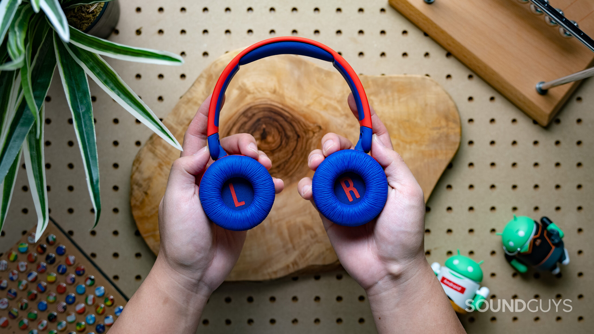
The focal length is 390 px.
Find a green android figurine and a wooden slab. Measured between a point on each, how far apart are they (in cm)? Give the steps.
Green android figurine: at (534, 244), depth ≈ 43.2 cm
Wooden slab: at (289, 140), depth ≈ 42.0 cm
Offset across the image ≈ 29.5 cm
Depth offset = 43.2 - 42.0 = 1.2 cm
Distance = sqrt(offset across the image^2 + depth offset^2) = sqrt(29.5^2 + 1.2^2) = 29.5 cm
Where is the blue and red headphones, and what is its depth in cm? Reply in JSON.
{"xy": [332, 178], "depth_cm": 32.7}
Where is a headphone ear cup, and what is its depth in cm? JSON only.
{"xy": [350, 187], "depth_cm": 33.8}
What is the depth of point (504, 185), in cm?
46.5
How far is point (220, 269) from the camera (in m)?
0.37
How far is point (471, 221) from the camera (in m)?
0.47
